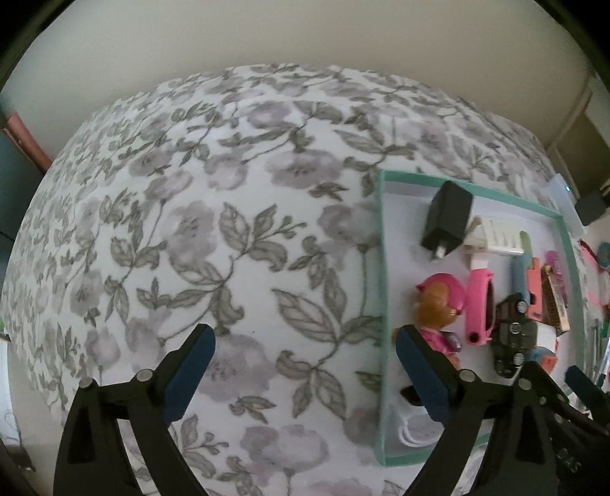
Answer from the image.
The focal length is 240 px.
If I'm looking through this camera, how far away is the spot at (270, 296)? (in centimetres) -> 17.8
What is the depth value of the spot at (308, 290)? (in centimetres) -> 17.8
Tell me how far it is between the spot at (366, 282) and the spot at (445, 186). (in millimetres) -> 104
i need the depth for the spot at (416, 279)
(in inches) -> 6.8
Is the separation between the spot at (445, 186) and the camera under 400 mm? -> yes
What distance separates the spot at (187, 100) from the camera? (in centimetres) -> 29.7
